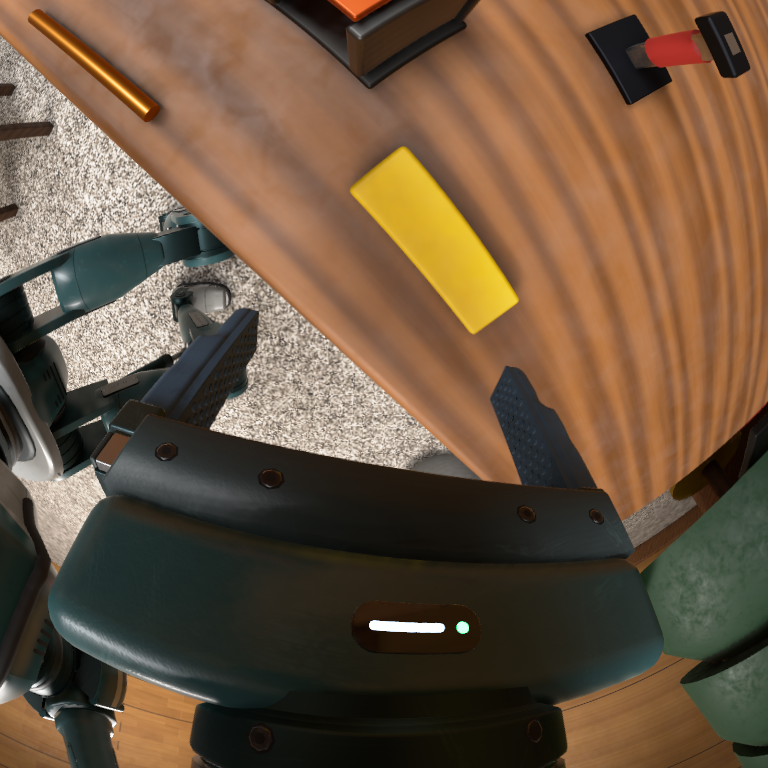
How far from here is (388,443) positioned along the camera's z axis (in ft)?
4.699

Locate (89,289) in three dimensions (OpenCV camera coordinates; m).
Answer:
(-0.435, -0.140, 0.376)

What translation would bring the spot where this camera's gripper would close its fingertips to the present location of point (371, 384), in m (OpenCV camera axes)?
(-0.044, 0.014, 1.105)

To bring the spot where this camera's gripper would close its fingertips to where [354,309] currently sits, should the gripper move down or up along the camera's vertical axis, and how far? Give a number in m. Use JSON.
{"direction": "up", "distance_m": 0.048}

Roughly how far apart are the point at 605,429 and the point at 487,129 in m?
0.367

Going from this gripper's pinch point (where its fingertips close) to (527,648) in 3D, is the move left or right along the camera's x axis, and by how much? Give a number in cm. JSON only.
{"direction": "right", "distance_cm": 2.2}

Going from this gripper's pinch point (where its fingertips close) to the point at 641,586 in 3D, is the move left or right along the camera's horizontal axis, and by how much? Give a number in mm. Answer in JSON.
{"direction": "right", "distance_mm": 55}

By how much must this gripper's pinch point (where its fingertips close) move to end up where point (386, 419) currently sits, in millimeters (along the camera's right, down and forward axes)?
(10, 150, 1204)

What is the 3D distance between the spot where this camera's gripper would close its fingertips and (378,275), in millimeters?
130

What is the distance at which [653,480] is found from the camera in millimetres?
477

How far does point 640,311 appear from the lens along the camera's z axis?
28.9cm

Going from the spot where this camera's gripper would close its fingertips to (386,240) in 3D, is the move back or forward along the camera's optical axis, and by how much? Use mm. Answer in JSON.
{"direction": "forward", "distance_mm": 94}

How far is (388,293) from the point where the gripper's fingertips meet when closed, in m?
0.132

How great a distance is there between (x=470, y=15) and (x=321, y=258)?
225mm

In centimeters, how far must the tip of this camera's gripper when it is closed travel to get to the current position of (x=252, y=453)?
9.7

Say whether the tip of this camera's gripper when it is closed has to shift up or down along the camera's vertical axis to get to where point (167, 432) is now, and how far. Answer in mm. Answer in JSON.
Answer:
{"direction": "down", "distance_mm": 21}

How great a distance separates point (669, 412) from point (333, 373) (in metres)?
1.024

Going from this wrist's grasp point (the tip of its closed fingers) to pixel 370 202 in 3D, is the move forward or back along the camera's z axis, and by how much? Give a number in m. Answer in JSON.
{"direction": "forward", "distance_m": 0.060}

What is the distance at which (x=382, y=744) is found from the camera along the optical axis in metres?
0.022

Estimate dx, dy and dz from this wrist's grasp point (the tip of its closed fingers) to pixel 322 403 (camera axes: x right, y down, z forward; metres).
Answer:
(-0.228, 0.085, 1.140)
